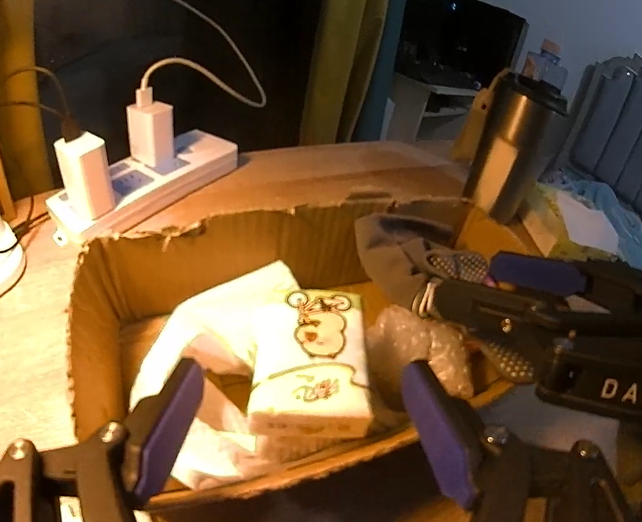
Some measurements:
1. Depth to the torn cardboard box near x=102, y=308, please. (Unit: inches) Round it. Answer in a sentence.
Looking through the camera, the torn cardboard box near x=102, y=308 is about 6 inches away.
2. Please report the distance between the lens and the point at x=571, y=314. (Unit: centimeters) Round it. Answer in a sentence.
In camera coordinates, the point at x=571, y=314 has a depth of 9 centimeters.
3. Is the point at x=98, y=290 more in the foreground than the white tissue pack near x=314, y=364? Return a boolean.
false
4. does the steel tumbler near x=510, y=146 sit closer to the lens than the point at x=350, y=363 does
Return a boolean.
false
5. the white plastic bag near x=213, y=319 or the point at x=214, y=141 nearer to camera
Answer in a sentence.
Comparing how far the white plastic bag near x=213, y=319 and the point at x=214, y=141 are from the camera, the nearer is the white plastic bag near x=213, y=319.
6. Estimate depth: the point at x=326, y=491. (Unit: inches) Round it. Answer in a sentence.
The distance from the camera to the point at x=326, y=491 is 6 inches.
